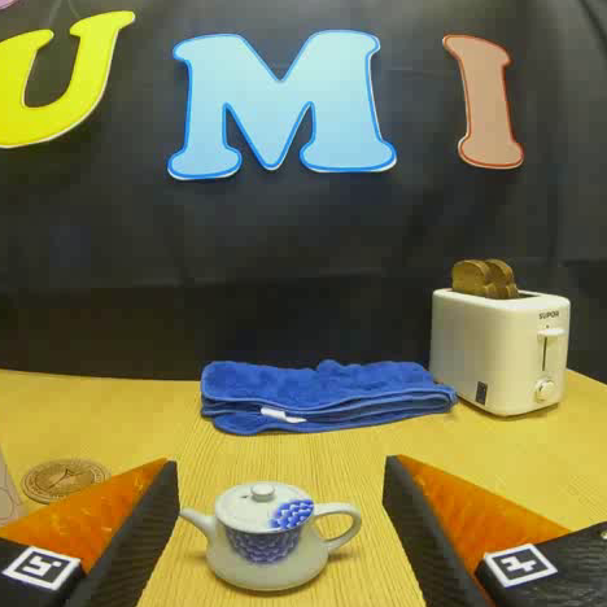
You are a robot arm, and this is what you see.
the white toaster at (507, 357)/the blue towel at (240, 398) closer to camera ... white toaster
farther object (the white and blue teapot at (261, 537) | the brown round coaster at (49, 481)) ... brown round coaster
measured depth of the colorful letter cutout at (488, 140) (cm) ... 67.1
